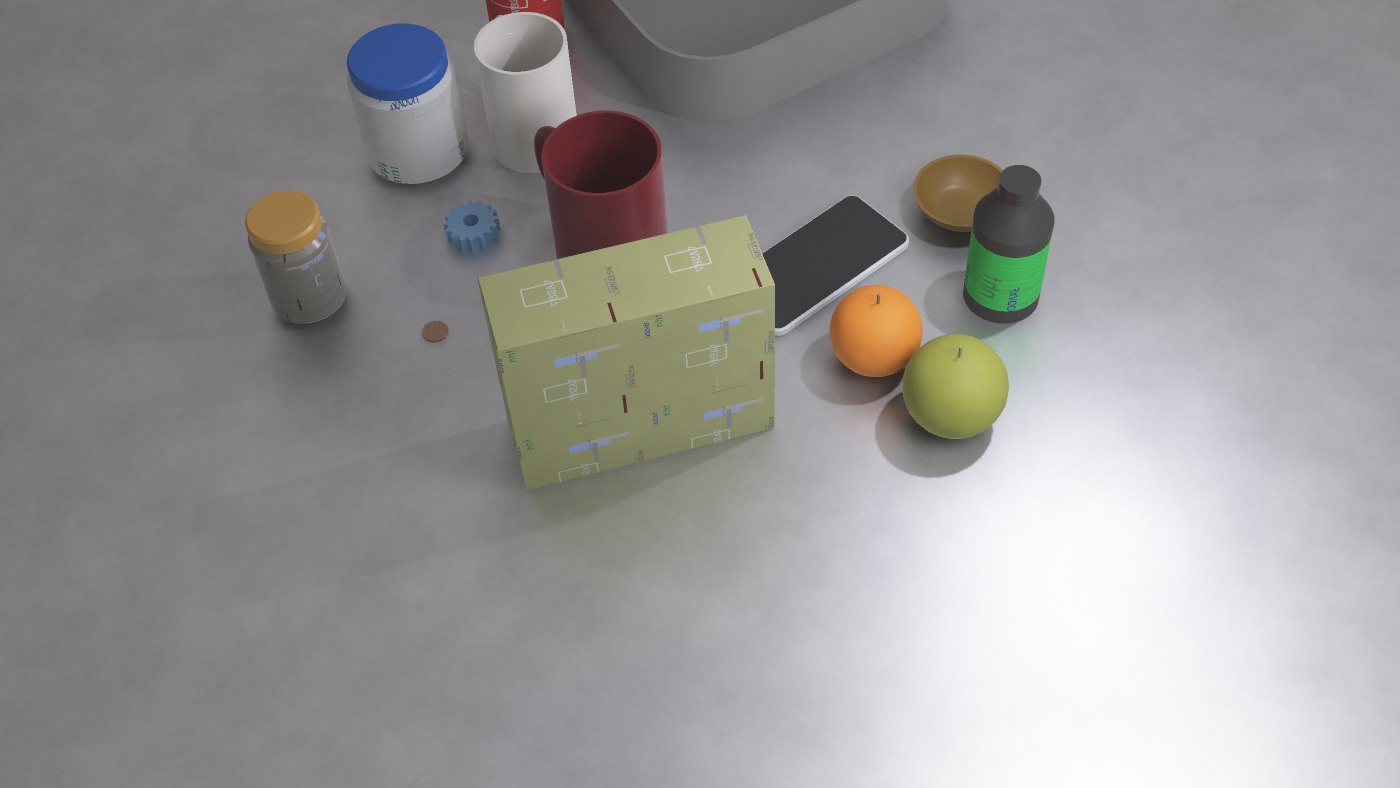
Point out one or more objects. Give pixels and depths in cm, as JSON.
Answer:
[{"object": "jar", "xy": [407, 103], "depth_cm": 132.5}, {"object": "phone", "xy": [829, 258], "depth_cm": 132.3}]

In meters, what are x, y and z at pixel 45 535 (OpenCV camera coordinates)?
(-0.471, 0.102, 1.200)

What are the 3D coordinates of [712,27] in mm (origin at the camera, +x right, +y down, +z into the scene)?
(11, -330, 1501)

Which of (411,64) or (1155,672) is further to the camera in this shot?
(411,64)

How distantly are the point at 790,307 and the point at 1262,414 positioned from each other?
36.0 centimetres

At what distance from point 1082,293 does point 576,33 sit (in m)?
0.521

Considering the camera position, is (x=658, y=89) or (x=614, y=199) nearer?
(x=614, y=199)

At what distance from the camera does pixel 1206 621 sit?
1.126 meters

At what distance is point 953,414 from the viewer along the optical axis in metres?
1.176

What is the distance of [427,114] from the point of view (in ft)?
4.392

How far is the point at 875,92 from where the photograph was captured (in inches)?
56.99

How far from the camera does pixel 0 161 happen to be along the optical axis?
56.42 inches

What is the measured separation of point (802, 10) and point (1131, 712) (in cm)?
72.4

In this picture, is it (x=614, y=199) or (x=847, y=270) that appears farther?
(x=847, y=270)

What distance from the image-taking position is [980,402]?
117.4 centimetres

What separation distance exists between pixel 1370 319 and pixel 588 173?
2.023 feet

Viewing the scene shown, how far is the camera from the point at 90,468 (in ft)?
4.049

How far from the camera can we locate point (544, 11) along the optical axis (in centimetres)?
145.5
